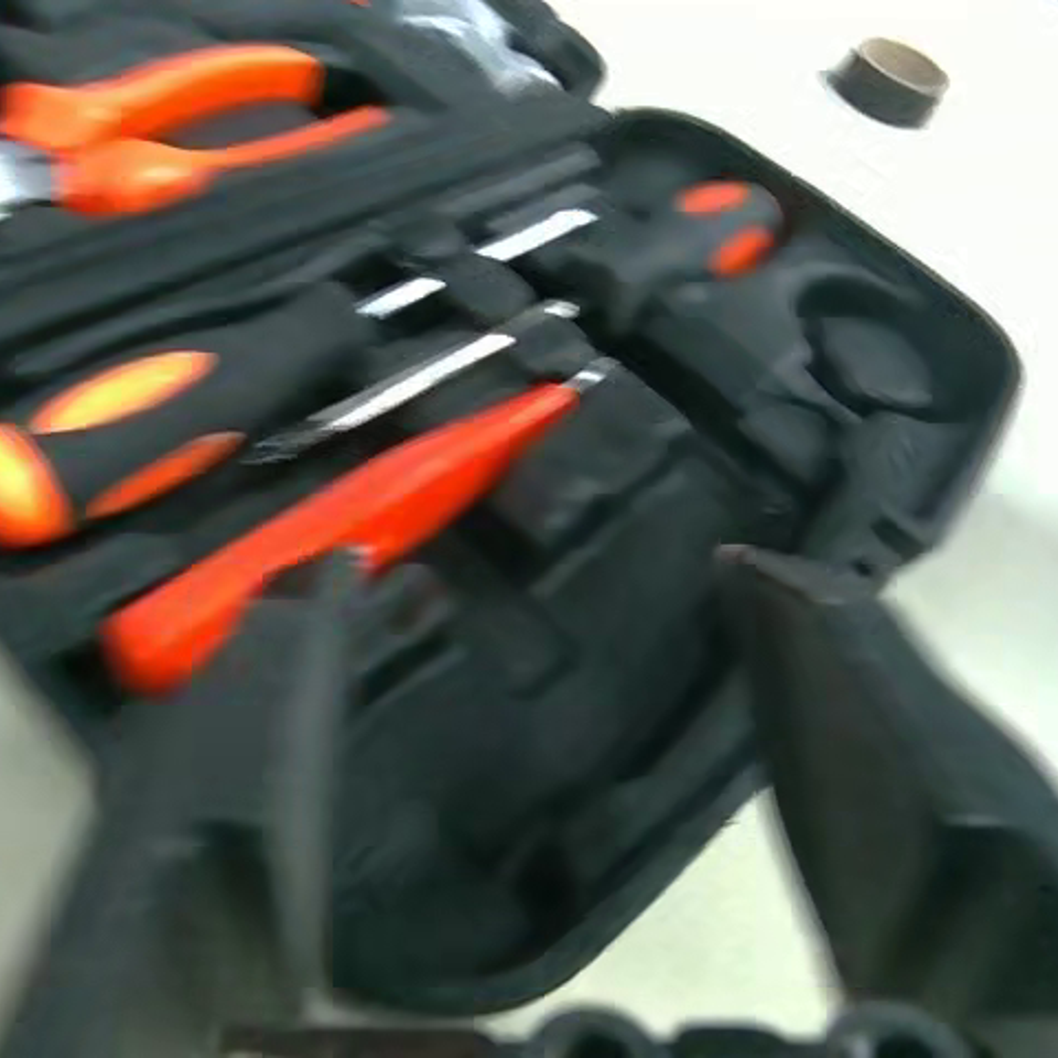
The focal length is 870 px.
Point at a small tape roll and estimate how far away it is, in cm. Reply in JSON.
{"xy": [884, 82], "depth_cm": 35.7}
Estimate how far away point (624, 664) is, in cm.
15.4
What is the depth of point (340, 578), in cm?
10.3
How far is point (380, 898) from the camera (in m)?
0.117
